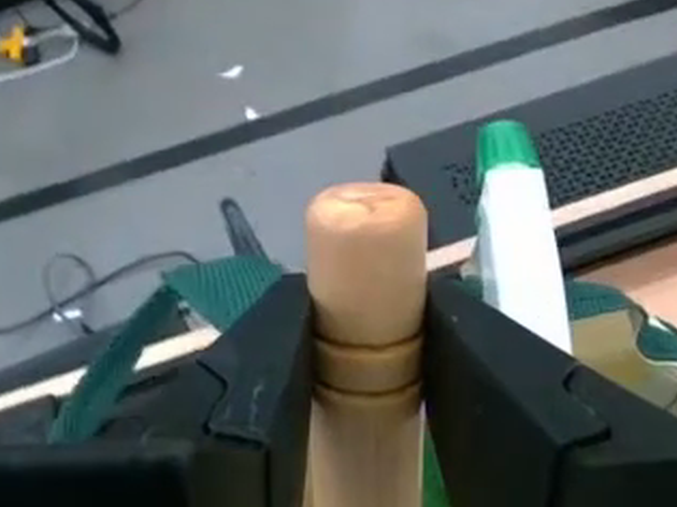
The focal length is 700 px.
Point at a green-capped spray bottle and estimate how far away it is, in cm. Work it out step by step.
Pixel: (514, 239)
Edges: (475, 247), (553, 233)
Span in the image = sqrt((553 - 475)**2 + (247 - 233)**2) = 79 px
Actual span ~ 1.8 cm
Distance from the camera = focal length * actual span / span in the image = 700 * 1.8 / 79 = 15.9 cm
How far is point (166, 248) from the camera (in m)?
1.49
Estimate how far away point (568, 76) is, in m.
1.64
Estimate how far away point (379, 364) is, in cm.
9.6
